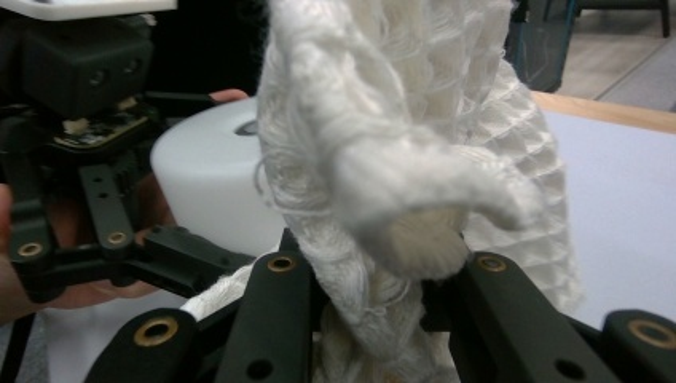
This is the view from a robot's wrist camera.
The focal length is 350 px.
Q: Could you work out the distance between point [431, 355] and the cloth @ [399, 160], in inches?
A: 1.9 in or so.
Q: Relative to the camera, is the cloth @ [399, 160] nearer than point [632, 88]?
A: Yes
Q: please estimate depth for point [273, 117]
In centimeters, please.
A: The depth is 6.0 cm.
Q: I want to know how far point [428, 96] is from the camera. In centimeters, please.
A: It's about 7.2 cm away.
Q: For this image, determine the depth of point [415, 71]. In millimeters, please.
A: Estimated at 69 mm.
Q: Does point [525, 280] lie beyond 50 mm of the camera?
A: Yes
